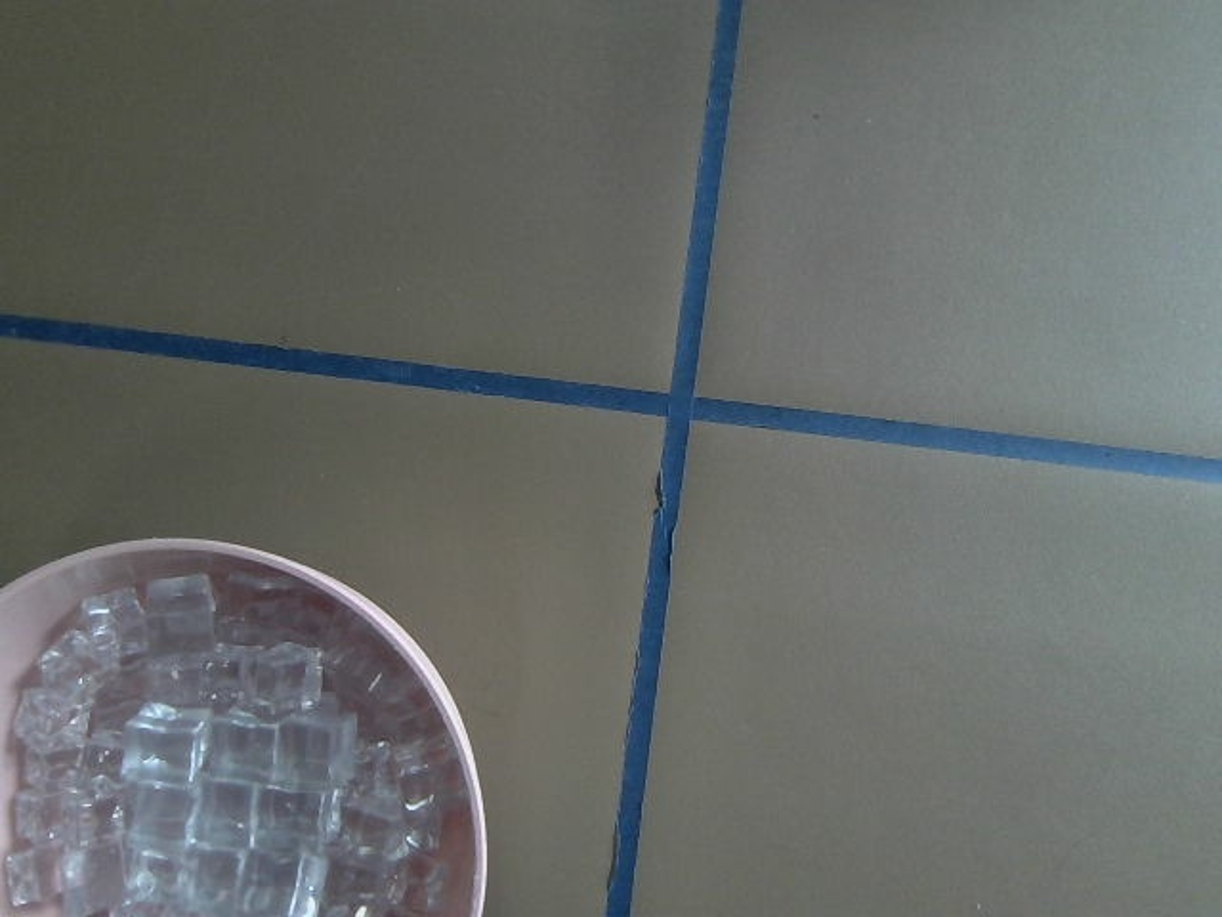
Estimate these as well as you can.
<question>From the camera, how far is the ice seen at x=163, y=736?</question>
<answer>31.6 centimetres or so.</answer>
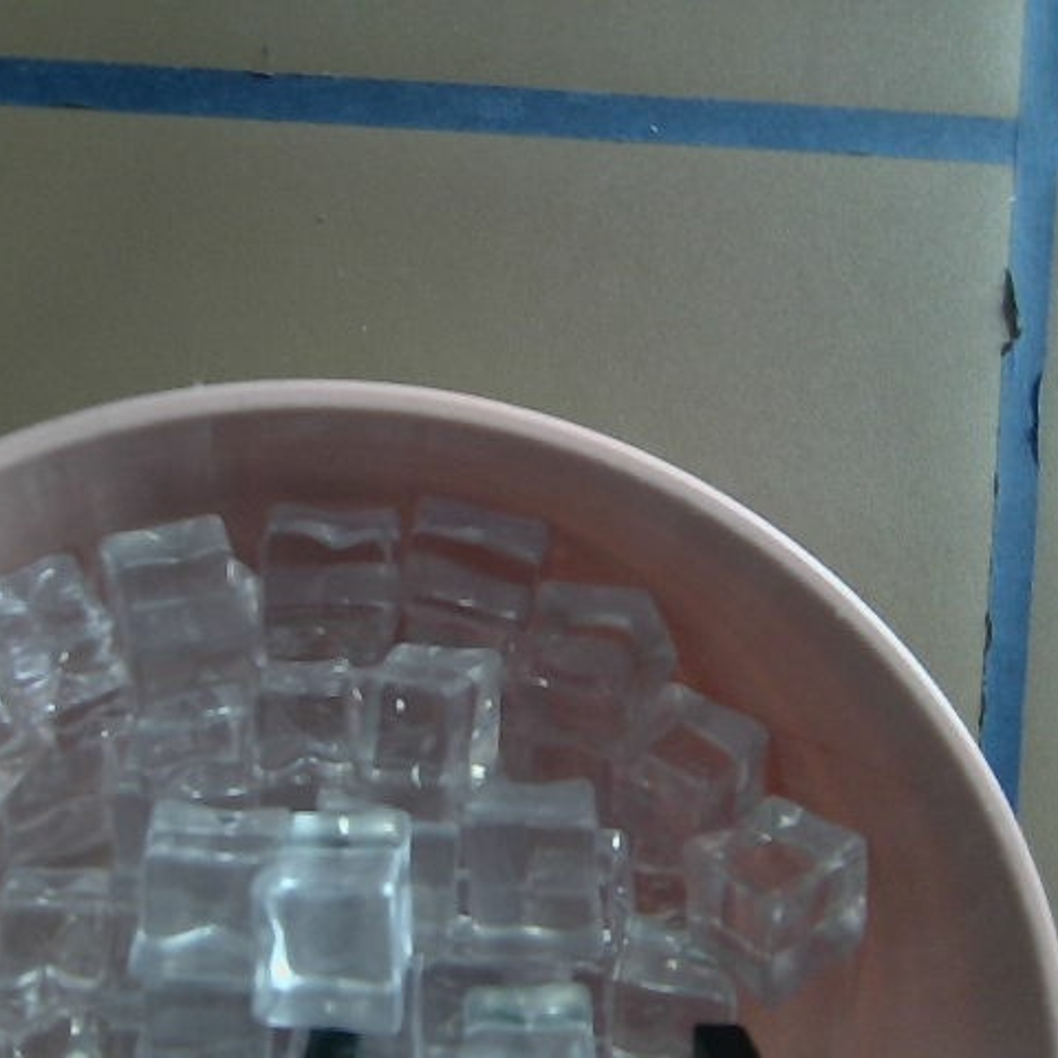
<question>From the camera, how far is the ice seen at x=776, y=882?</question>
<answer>17.1 centimetres or so.</answer>
